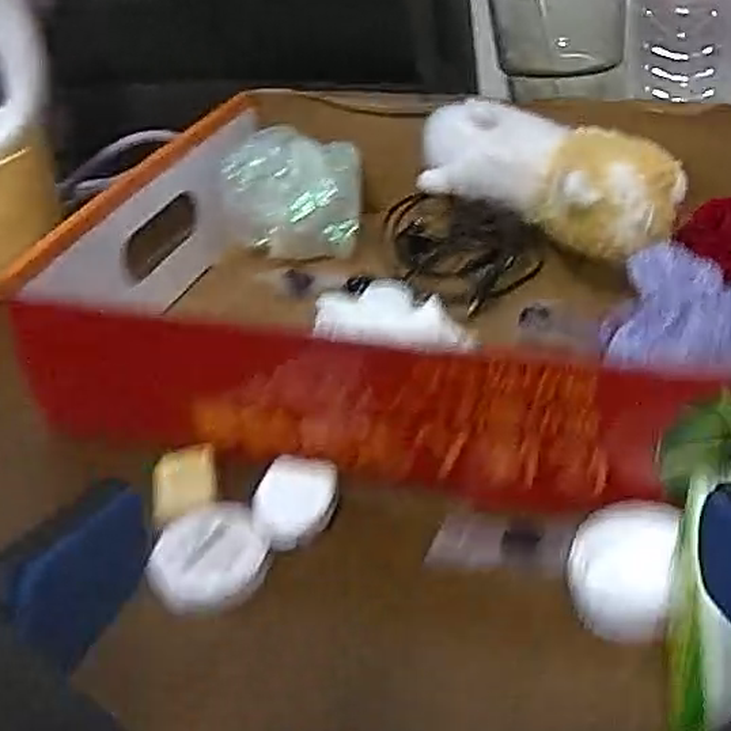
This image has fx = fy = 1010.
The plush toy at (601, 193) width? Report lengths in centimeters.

5.0 centimetres

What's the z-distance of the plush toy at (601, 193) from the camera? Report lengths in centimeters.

41.1 centimetres

